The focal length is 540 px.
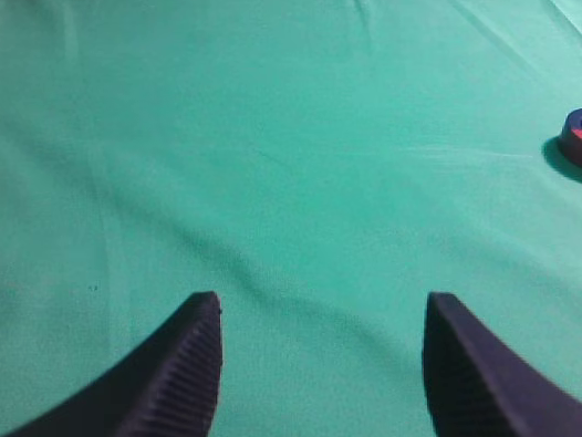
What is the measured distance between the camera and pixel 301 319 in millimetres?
245

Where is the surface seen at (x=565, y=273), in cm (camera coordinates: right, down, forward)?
(13.6, 2.7, 26.7)

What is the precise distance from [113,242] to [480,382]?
0.23m

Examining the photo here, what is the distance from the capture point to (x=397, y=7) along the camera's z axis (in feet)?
1.67

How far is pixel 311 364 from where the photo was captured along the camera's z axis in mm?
229

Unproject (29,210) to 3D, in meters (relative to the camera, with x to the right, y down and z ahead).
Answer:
(-0.136, -0.004, 0.292)

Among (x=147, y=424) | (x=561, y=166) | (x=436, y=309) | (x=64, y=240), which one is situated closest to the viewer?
(x=147, y=424)

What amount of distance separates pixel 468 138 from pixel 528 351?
169mm

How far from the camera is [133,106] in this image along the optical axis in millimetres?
370

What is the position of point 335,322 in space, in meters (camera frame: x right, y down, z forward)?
(0.020, 0.046, 0.244)

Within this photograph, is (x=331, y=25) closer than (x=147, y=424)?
No

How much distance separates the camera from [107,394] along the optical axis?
8.2 centimetres

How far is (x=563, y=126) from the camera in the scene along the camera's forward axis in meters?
0.35

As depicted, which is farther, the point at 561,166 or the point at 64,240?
the point at 561,166

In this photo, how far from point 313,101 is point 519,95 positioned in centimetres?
15.5

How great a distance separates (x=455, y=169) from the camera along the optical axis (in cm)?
32.8

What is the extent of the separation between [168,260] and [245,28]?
27.2 cm

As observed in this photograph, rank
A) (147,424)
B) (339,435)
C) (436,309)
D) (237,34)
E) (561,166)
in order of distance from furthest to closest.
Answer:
(237,34)
(561,166)
(339,435)
(436,309)
(147,424)

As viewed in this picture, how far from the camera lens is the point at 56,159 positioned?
12.77 inches

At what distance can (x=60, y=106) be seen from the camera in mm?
365

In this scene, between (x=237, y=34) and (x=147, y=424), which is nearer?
(x=147, y=424)

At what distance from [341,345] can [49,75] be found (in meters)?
0.29

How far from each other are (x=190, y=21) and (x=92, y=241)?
0.27m
